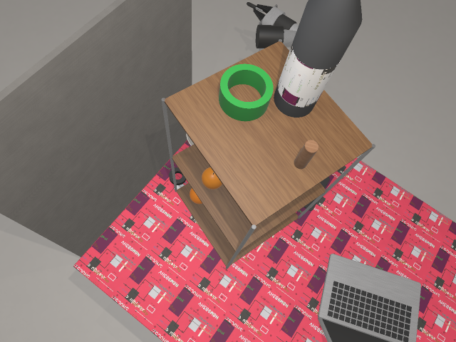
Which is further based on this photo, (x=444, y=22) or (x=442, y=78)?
(x=444, y=22)

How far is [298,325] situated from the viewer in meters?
1.12

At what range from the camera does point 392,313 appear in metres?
1.14

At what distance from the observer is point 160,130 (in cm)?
175.1

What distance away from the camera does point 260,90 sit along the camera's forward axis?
2.442ft

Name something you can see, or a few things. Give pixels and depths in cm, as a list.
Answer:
- cylinder [306, 154]: 63.7 cm

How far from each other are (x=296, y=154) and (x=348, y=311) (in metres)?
0.69

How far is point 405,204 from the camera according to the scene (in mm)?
1307

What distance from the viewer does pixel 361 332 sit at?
1105 mm

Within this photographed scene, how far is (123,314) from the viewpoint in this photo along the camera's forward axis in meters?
1.92

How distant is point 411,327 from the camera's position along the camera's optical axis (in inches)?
44.62

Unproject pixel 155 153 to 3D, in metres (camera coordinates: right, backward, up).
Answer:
(-0.382, -1.884, 0.092)

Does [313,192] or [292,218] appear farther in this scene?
[292,218]

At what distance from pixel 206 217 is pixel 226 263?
0.548 ft

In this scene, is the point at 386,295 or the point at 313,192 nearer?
the point at 313,192

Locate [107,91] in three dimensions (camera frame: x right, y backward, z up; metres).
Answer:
(-0.399, -1.184, 0.264)

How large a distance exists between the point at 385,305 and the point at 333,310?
178 millimetres

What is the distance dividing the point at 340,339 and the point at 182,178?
0.70m
